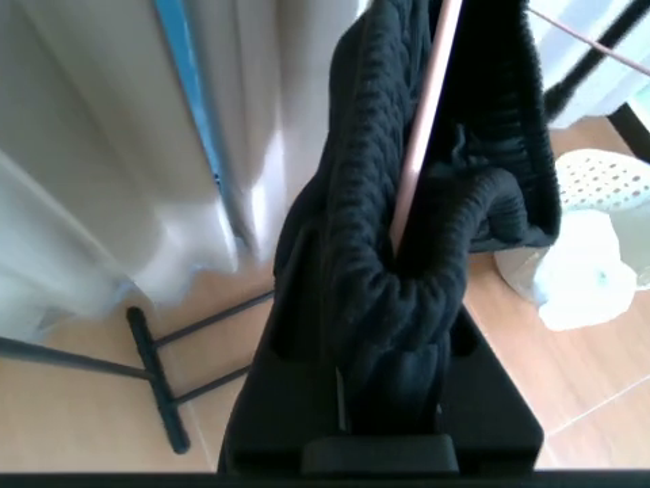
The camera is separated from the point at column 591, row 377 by 1299 millimeters.
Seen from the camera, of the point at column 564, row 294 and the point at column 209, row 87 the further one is the point at column 564, row 294.
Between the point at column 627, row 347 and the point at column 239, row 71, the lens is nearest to the point at column 239, row 71.
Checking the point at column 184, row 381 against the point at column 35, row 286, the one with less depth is the point at column 35, row 286.
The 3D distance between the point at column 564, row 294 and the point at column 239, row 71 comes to 870 millimeters.
